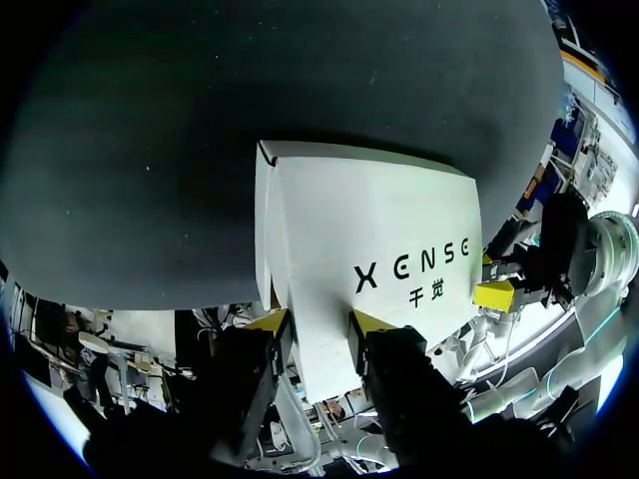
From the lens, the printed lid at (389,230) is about 11.1 cm away.
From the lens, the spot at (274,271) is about 11.3 cm away.
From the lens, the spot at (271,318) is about 9.2 cm away.
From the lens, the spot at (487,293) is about 13.2 cm away.
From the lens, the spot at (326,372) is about 9.9 cm away.
